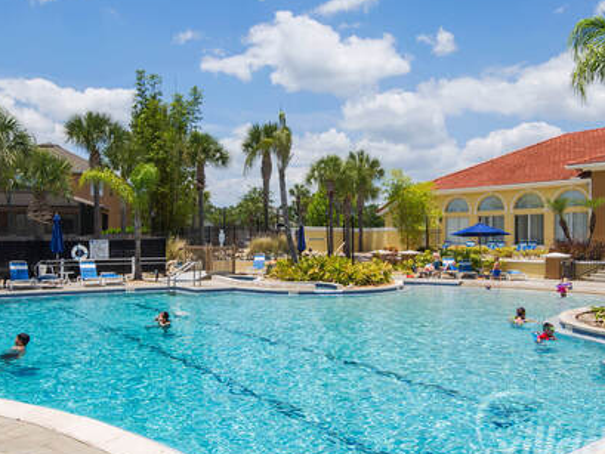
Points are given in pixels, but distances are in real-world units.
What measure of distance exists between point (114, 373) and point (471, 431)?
5.38 metres

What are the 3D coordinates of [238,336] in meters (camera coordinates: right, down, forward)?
(-1.34, 2.31, 11.45)

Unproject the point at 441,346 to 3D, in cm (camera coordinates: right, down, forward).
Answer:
(264, 229, 1046)

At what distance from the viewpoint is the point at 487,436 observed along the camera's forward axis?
5984mm

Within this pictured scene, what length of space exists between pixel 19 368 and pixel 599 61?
1331 cm

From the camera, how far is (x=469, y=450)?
18.5 feet

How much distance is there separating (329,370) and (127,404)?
3.21 metres

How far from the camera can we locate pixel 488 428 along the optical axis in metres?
6.25

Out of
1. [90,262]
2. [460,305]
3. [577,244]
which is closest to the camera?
[460,305]

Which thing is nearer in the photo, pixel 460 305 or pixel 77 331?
pixel 77 331

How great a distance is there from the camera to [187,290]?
1785cm

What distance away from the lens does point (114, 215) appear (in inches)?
1698

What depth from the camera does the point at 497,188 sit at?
107 ft

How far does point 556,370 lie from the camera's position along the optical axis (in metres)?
8.70

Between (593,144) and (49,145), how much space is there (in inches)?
1508

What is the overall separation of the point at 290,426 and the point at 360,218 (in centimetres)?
3132

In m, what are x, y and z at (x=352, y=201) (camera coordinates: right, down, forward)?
(3.36, -1.64, 37.13)

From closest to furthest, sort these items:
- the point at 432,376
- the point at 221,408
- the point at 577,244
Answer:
the point at 221,408 < the point at 432,376 < the point at 577,244

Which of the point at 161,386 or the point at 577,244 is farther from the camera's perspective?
the point at 577,244

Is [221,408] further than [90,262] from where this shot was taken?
No

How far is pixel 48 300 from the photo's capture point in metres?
16.0

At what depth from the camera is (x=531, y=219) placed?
31497 millimetres

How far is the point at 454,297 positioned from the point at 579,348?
24.4 ft
